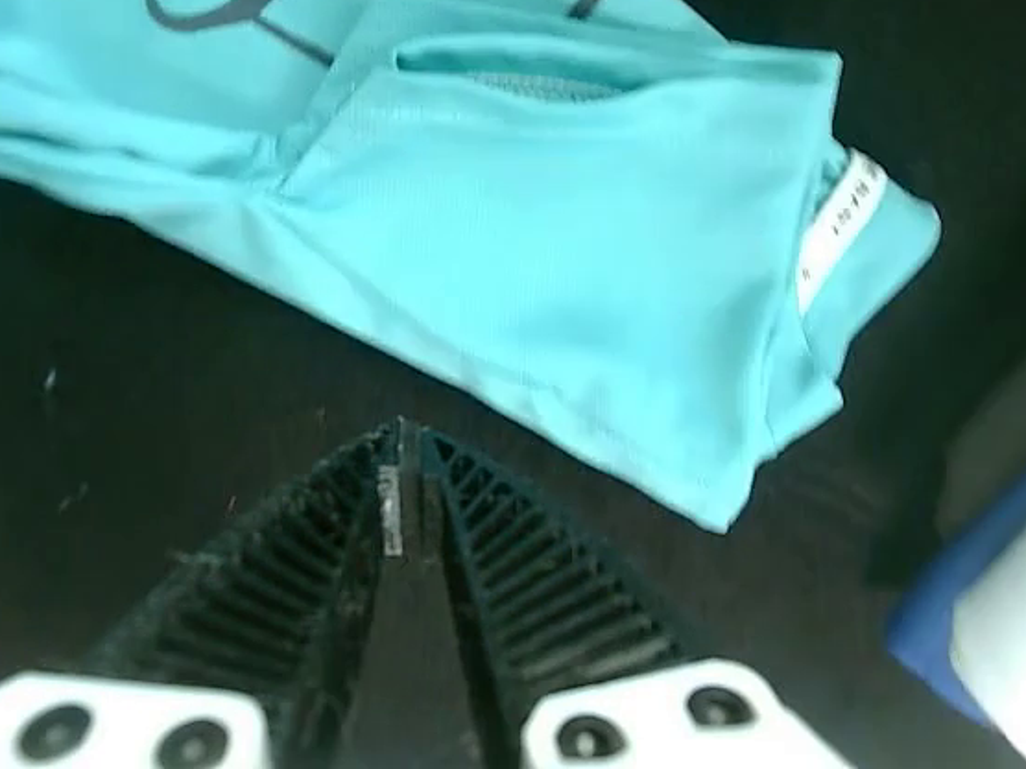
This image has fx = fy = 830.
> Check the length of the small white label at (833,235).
about 3.9 cm
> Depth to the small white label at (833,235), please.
about 22.2 cm
